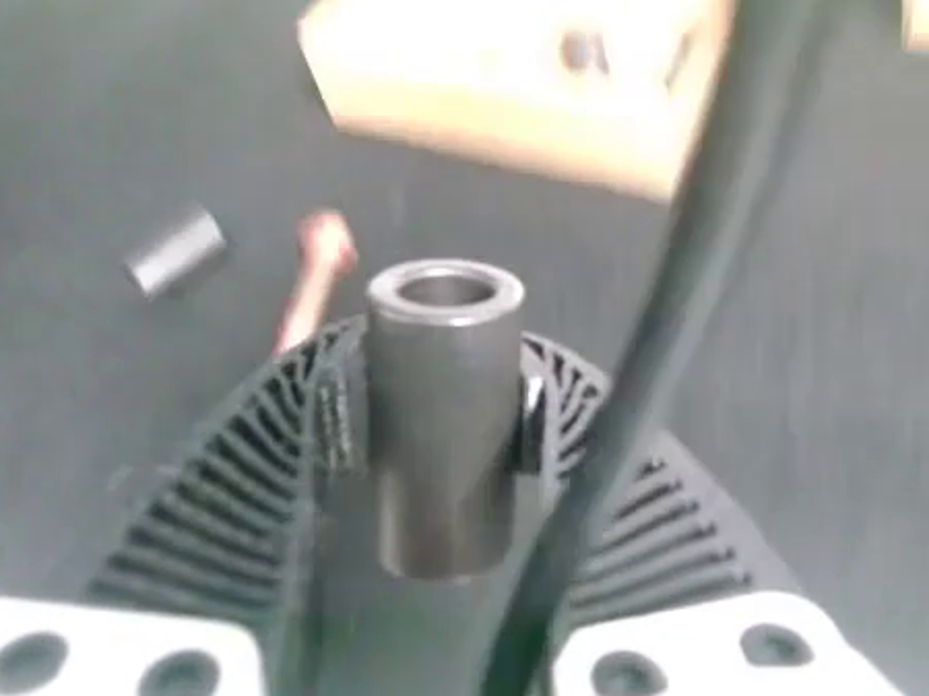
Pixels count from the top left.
The direction the loose sleeve at 176,248 must move sideways to be horizontally centred in the image is right.
The side of the image the loose sleeve at 176,248 must move toward to reach the dark sleeve at 440,424 is the right.
Pushing the loose sleeve at 176,248 to the dark sleeve at 440,424 moves it, in depth from the camera, closer
